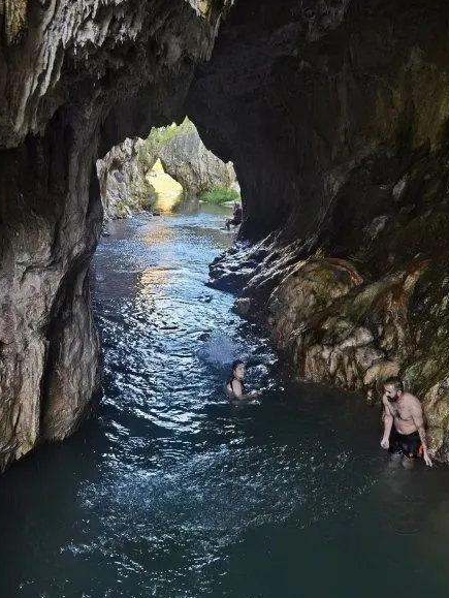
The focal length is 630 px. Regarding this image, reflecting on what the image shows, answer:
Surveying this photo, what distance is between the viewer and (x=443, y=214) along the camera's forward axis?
1270cm

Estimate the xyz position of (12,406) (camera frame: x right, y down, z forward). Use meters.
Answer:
(-2.86, 1.45, 8.61)

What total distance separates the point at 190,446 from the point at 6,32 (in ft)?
20.4

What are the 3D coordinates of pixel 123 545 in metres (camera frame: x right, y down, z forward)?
(-1.16, 2.82, 7.23)

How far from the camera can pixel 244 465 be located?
9030mm

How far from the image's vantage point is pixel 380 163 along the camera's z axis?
1512cm

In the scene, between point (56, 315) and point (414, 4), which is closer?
point (56, 315)

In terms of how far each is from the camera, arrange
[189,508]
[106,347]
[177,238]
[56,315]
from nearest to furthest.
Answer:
[189,508], [56,315], [106,347], [177,238]

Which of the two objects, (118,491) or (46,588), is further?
(118,491)

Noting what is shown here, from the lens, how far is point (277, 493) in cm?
826

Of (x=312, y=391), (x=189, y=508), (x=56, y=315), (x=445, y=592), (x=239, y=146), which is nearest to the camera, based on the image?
(x=445, y=592)

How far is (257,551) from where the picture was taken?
712cm

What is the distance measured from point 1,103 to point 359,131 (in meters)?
11.0

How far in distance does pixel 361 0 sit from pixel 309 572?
469 inches

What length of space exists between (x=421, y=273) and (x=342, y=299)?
1853 millimetres

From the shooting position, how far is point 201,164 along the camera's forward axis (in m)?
47.4

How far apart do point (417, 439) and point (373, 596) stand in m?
3.03

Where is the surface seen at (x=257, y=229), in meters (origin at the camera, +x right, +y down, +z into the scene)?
(1.14, -2.39, 21.90)

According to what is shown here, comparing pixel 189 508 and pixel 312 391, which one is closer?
pixel 189 508

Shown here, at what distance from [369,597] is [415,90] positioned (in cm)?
1148

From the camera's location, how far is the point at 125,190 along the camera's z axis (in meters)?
41.5

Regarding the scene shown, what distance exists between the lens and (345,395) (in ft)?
37.8

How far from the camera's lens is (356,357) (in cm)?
1171
